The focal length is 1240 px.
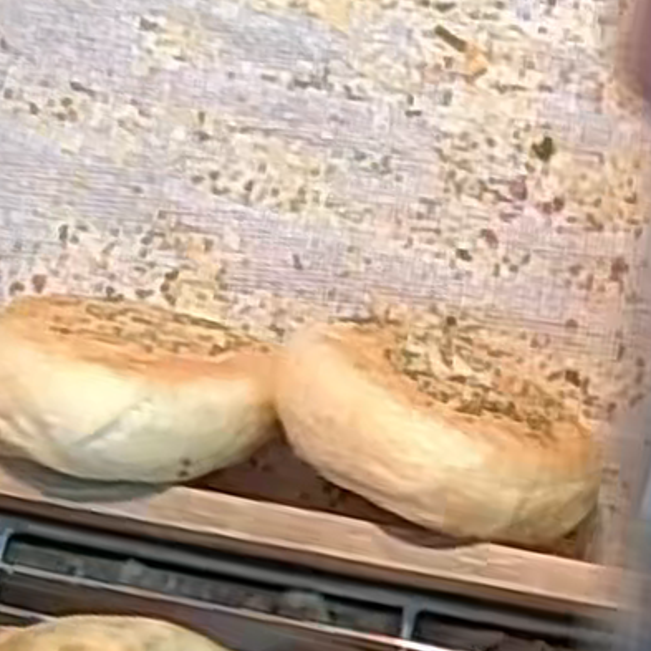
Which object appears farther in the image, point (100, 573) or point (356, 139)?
point (356, 139)

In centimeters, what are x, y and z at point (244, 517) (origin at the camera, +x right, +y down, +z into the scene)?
(-2.6, 6.2, 42.2)

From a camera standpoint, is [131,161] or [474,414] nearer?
[474,414]

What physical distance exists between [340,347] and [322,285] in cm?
10.4

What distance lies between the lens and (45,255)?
0.554 metres

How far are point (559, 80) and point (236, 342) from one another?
190 mm

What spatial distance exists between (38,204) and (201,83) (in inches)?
3.49

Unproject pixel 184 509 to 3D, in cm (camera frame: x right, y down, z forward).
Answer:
(-4.5, 5.9, 42.4)

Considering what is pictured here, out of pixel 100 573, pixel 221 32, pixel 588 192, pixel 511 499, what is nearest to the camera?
pixel 511 499

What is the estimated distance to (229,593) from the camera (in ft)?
1.493

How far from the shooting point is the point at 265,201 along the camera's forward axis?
1.795ft

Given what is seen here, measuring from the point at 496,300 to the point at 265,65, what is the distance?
15.7cm

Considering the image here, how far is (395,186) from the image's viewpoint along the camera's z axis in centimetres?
54.0

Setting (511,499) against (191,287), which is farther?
(191,287)

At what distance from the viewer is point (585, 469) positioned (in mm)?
426

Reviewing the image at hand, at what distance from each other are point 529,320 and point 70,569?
0.198 metres

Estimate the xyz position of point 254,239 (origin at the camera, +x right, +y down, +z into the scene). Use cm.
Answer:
(-3.0, -3.7, 54.0)

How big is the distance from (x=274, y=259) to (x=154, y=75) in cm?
11.1

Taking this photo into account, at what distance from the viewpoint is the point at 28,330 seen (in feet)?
1.441

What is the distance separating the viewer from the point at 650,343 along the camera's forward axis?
49.8 cm

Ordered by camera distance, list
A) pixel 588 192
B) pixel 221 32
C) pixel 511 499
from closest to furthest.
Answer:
pixel 511 499
pixel 588 192
pixel 221 32

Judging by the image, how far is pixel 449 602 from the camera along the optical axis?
0.439 meters

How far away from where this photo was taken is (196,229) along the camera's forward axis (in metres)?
0.547
